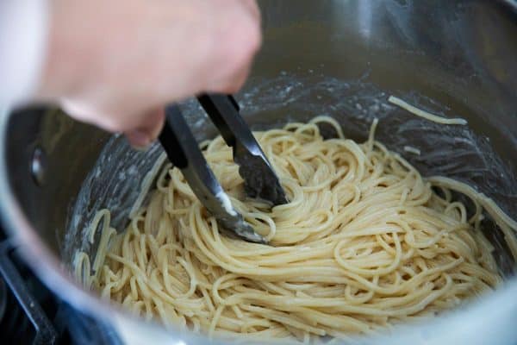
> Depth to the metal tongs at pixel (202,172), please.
The metal tongs at pixel (202,172) appears at a camera distance of 59.9 centimetres.
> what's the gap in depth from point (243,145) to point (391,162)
Seen from the camera, point (391,162) lies further off than point (243,145) by about 10.8 centimetres.
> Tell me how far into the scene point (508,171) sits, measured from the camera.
In camera coordinates, point (508,171) has a depth of 67.4 centimetres.
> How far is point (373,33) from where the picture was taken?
Point (373,33) sits 70.0 centimetres from the camera.
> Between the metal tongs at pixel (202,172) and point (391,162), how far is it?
The real-world distance between point (391,162) and the metal tongs at pixel (202,172) is approximately 21.1 centimetres.
